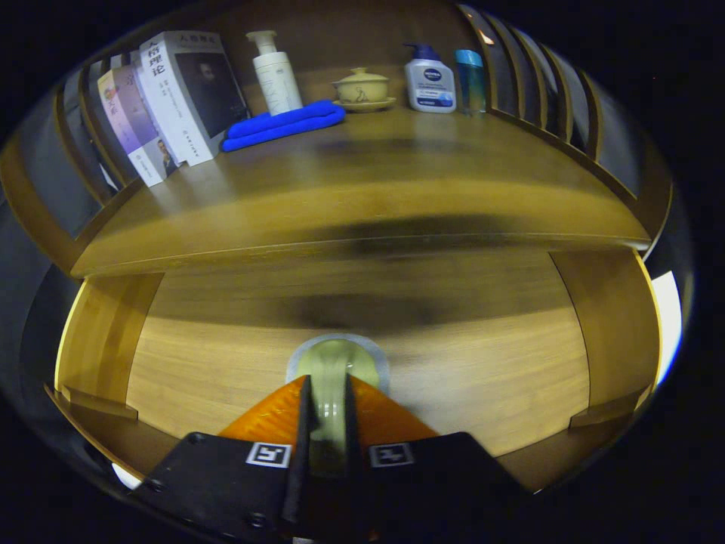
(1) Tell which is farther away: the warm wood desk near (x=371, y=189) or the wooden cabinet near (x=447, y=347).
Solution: wooden cabinet
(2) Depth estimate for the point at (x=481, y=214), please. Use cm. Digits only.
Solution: 9.9
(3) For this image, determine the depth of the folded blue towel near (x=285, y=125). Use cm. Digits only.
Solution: 19.7
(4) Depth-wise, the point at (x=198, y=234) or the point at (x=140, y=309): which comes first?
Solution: point at (x=198, y=234)
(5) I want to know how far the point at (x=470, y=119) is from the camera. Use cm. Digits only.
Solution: 22.2
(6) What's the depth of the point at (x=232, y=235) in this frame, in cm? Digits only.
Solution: 10.4
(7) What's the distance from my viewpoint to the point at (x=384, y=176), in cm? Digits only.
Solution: 12.4
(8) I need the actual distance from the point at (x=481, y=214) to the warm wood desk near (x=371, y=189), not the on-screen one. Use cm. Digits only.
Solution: 5.4
